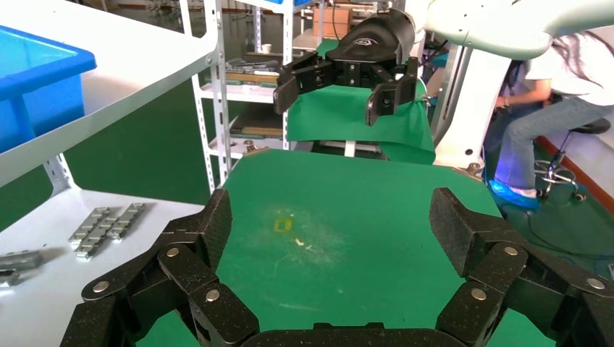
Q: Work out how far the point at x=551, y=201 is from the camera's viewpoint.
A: around 213.0 cm
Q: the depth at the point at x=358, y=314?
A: around 46.8 cm
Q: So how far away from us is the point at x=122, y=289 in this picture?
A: around 9.2 cm
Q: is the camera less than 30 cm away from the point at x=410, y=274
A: nope
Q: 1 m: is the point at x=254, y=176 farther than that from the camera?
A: nope
